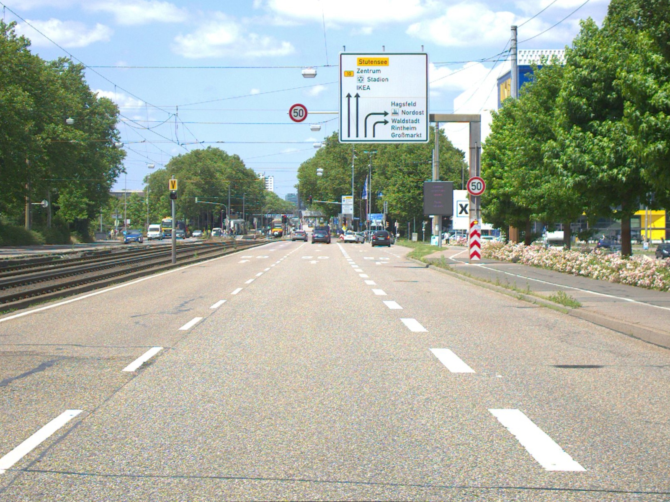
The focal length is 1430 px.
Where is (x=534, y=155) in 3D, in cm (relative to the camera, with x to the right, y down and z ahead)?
(752, -358, 5397)

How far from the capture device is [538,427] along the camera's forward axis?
401 inches

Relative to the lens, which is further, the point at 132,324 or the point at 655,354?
the point at 132,324

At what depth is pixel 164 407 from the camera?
11.2 metres

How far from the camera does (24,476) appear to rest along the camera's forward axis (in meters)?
7.97

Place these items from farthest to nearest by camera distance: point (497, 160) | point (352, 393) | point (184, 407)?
point (497, 160)
point (352, 393)
point (184, 407)

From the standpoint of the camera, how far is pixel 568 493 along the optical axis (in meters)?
7.68

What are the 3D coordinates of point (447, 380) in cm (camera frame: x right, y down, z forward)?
(103, 118, 1311)

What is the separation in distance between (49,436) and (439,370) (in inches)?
216

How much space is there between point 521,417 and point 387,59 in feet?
150

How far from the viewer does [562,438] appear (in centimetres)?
968

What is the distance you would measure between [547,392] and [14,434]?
484 cm

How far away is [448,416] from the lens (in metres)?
10.8

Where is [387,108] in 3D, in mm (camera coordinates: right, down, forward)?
(2050, -5493, 55761)

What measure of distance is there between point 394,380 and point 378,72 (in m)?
43.3

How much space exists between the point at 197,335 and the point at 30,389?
6.15 metres

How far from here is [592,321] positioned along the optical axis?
2211 centimetres

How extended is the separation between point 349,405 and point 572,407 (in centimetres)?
179

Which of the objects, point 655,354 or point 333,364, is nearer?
point 333,364

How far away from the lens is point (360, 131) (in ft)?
183

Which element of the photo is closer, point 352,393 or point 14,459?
point 14,459

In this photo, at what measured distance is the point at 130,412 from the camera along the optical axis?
35.3 ft

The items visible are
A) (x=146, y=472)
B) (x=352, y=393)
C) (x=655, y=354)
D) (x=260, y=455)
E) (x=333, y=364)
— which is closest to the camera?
(x=146, y=472)
